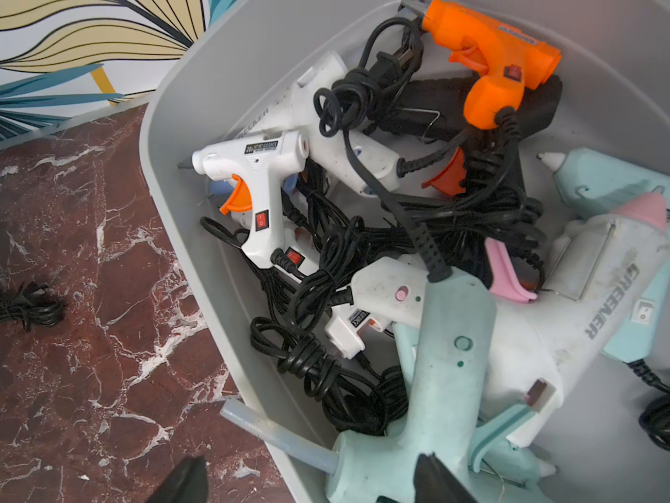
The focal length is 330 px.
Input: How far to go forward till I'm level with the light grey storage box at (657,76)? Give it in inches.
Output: 7.1in
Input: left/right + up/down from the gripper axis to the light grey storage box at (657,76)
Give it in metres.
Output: 0.221m right, 0.107m up
